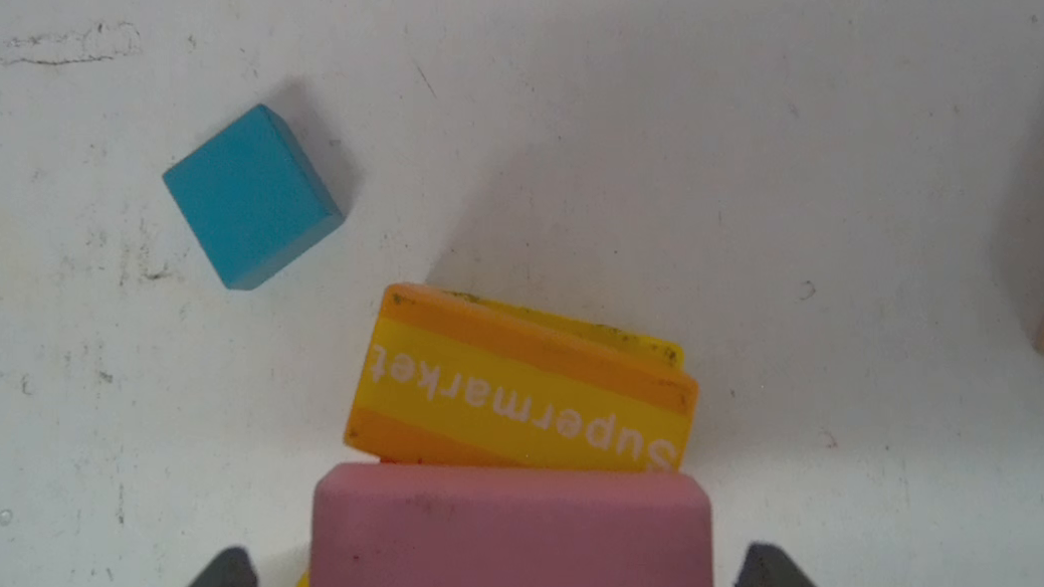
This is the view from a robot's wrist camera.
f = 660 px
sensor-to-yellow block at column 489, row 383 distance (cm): 12
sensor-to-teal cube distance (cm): 15
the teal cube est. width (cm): 3
